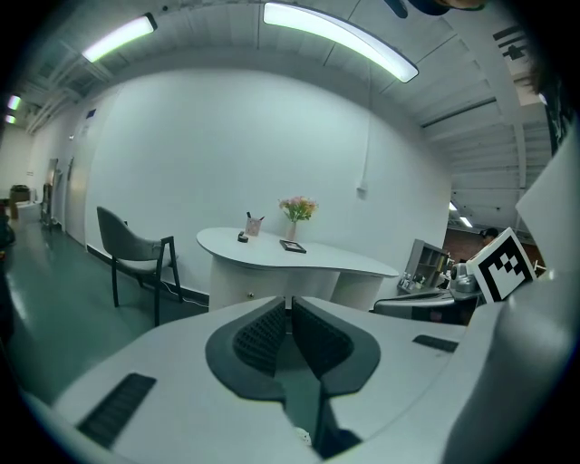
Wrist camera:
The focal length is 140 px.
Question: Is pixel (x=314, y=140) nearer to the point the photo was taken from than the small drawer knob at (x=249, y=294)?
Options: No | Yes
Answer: No

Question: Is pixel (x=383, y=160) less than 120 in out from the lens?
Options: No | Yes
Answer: Yes

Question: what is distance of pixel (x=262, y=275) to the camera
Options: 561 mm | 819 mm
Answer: 561 mm

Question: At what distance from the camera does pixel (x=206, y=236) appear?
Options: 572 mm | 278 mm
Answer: 572 mm

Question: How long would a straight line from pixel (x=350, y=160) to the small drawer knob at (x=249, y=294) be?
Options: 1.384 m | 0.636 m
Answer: 1.384 m

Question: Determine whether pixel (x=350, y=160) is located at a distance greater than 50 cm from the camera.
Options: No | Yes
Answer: Yes

